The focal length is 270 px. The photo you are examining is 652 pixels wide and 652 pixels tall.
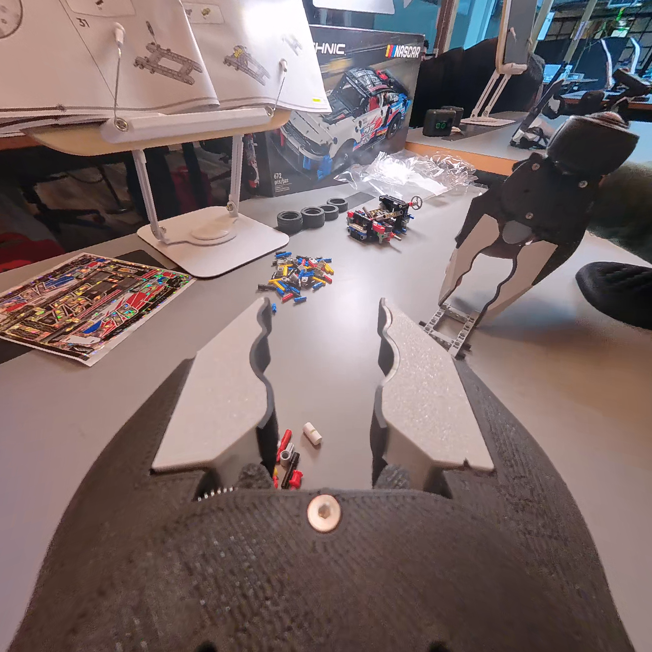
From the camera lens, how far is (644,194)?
0.266m

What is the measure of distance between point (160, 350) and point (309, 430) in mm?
175

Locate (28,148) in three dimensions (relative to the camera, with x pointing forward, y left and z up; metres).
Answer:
(1.110, 1.210, 0.719)

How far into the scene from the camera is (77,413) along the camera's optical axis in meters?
0.223

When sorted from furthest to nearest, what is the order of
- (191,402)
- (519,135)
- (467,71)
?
(467,71), (519,135), (191,402)

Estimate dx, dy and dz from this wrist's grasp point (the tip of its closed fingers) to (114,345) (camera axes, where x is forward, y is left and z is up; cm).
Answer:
(12.4, 21.4, -3.4)

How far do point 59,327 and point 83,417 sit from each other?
13.6 cm

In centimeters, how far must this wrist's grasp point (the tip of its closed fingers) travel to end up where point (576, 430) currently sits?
23.5

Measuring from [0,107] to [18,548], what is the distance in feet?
1.032

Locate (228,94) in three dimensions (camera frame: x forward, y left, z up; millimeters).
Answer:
(334, 120, 282)

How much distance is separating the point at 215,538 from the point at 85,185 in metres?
2.957

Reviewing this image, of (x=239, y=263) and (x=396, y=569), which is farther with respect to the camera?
(x=239, y=263)

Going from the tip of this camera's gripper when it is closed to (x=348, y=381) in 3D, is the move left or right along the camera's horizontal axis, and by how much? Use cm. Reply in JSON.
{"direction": "right", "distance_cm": 2.1}

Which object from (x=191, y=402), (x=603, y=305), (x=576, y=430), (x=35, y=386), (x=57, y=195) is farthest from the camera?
(x=57, y=195)

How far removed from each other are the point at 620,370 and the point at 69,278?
63.9 centimetres

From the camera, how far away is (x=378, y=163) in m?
0.595

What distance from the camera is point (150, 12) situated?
273mm

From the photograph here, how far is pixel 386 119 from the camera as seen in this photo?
634 millimetres

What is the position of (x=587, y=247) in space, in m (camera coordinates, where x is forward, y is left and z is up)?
(0.449, -0.430, 0.130)

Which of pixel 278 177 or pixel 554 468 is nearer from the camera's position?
pixel 554 468

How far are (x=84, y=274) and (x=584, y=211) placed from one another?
56.9 cm

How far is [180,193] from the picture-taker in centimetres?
181.8

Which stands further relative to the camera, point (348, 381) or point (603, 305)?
point (603, 305)

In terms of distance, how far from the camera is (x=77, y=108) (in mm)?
245

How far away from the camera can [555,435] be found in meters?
0.217

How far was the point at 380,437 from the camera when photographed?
2.93 inches

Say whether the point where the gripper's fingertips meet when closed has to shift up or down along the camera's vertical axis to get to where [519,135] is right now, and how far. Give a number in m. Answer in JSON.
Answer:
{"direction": "up", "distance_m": 0.448}
